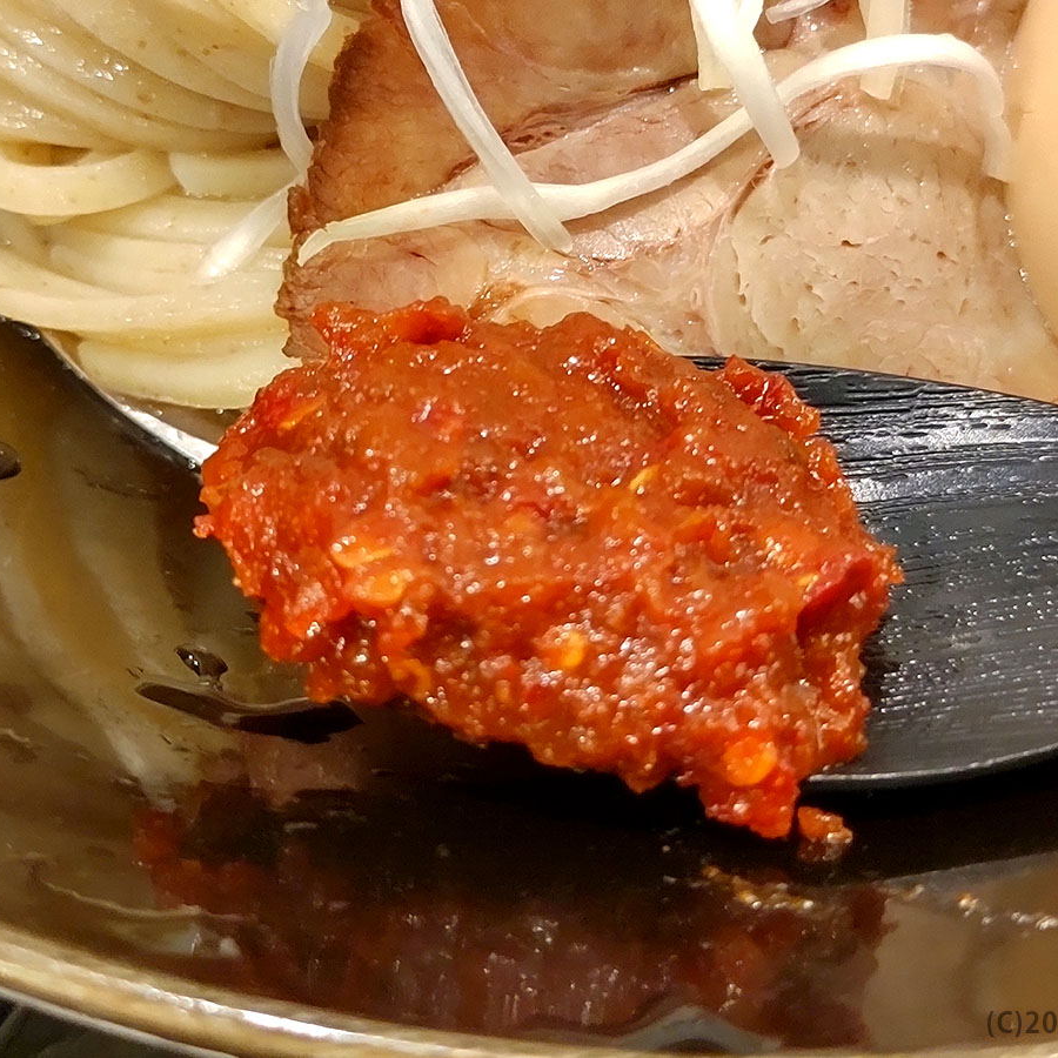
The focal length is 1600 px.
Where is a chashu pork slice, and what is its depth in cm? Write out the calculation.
Position in the image: (754, 238)
Edge pixels: (290, 266), (1002, 232)
Span in the image = √((1002 − 290)² + (266 − 232)²) = 713 px
Physical span ≈ 5.0 cm
Distance from the camera = focal length × physical span / span in the image = 1600 × 5.0 / 713 = 11.2 cm
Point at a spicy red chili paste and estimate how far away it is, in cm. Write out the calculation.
Position in the image: (558, 549)
Edge pixels: (226, 436), (858, 656)
Span in the image = √((858 − 226)² + (656 − 436)²) = 669 px
Physical span ≈ 3.8 cm
Distance from the camera = focal length × physical span / span in the image = 1600 × 3.8 / 669 = 9.1 cm
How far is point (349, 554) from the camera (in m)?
0.089
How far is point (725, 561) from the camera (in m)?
0.091
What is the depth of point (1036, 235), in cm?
11.0
